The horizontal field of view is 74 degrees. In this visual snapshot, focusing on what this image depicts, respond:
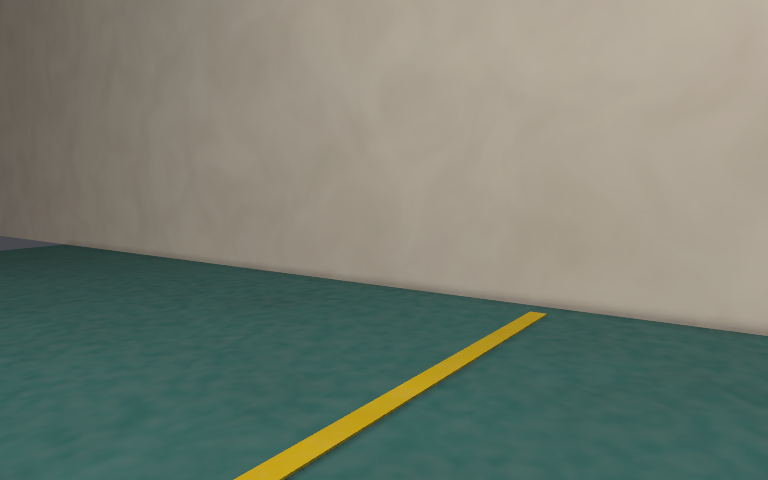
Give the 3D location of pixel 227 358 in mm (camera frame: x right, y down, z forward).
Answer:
(-359, 272, 1162)

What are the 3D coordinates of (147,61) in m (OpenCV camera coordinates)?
(-1.309, -0.988, 2.802)

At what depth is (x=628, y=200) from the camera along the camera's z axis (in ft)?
4.61

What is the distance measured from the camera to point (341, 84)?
78.03 inches

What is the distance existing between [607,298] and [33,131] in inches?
165.69

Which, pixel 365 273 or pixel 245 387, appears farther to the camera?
pixel 365 273

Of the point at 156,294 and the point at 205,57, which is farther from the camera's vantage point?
the point at 205,57

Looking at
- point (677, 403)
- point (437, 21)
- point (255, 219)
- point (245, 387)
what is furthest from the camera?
point (255, 219)

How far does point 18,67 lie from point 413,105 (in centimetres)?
371.0

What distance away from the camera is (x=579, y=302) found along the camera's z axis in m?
1.51

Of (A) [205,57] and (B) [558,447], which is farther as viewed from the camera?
(A) [205,57]

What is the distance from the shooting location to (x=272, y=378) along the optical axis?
1036mm

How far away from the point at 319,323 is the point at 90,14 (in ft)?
9.41

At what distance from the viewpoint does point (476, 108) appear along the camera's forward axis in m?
1.65

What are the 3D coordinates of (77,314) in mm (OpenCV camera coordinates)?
(-970, 236, 1603)

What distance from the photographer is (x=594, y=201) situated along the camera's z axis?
145.8 cm

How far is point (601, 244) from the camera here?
1.46m

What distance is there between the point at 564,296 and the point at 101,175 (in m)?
2.99

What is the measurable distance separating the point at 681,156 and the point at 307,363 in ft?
3.55

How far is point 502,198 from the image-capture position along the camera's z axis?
1626 millimetres

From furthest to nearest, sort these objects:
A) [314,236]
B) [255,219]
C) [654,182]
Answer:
[255,219] > [314,236] > [654,182]

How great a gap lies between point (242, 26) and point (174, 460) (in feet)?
6.75

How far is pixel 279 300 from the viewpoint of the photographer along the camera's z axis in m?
1.74
